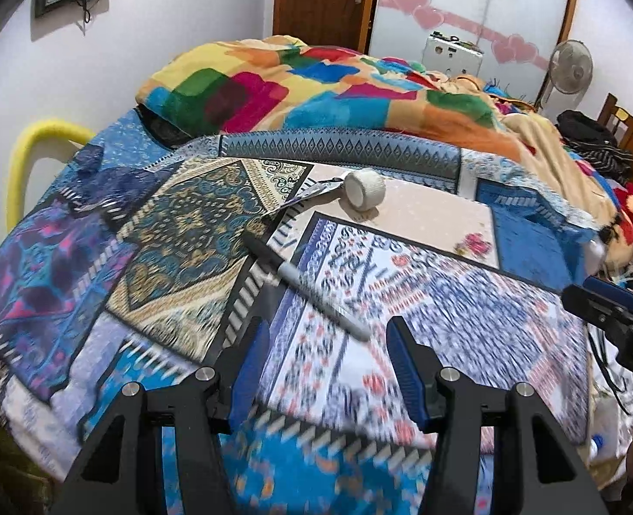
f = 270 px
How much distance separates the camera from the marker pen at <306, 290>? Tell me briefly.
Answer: 189 millimetres.
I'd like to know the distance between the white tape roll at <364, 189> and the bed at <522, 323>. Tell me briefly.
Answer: About 191 millimetres.
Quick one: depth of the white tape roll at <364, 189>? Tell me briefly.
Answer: 222 millimetres, roughly.
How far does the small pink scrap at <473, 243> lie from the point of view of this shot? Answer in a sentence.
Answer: It's 232 millimetres away.
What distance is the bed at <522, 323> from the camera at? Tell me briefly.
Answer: About 180 millimetres.
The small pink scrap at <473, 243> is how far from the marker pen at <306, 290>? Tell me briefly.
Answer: Just about 173 millimetres.
